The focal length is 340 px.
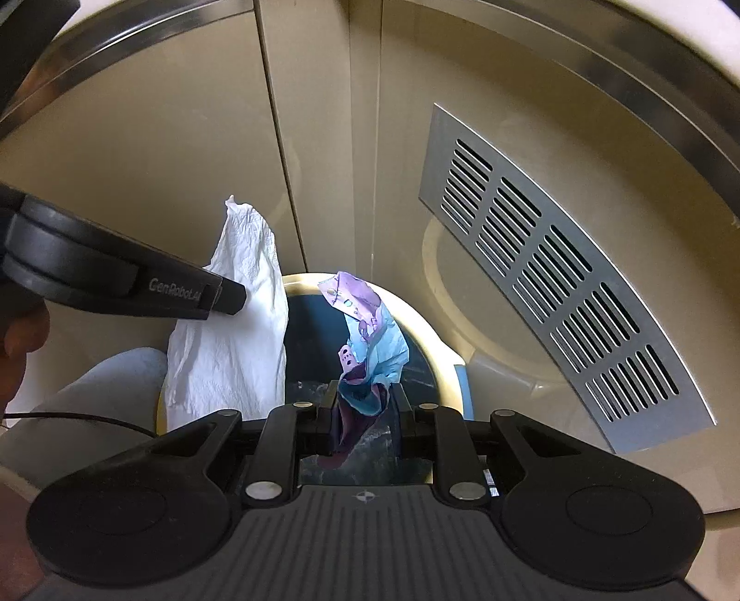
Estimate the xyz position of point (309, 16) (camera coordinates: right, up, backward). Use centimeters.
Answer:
(-4.1, 20.9, -17.9)

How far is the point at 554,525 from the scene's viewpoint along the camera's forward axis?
43mm

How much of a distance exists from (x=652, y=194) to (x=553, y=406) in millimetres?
157

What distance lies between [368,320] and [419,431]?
0.050 meters

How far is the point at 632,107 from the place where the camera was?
0.260 feet

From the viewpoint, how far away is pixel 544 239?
6.17 inches

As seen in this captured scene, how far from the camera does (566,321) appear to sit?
16.5 cm

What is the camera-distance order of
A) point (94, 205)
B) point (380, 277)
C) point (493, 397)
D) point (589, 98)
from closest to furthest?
point (589, 98), point (94, 205), point (493, 397), point (380, 277)

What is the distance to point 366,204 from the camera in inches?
13.38

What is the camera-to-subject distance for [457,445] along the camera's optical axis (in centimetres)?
7.5

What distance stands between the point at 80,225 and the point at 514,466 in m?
0.132

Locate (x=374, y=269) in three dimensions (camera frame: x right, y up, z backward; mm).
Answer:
(10, 48, -410)

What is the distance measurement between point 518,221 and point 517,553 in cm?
16.4

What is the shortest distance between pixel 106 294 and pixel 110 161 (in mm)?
172

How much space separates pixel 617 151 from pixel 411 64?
136 millimetres

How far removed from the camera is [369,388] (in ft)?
0.408

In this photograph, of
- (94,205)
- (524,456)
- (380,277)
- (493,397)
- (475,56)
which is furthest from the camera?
(380,277)

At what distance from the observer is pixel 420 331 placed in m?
0.315

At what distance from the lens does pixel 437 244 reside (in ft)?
0.846

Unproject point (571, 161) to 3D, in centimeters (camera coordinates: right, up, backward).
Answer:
(8.8, 6.4, -12.0)

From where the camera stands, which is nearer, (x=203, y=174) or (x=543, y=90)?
(x=543, y=90)

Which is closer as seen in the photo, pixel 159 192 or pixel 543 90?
pixel 543 90

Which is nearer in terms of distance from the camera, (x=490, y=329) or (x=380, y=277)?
(x=490, y=329)
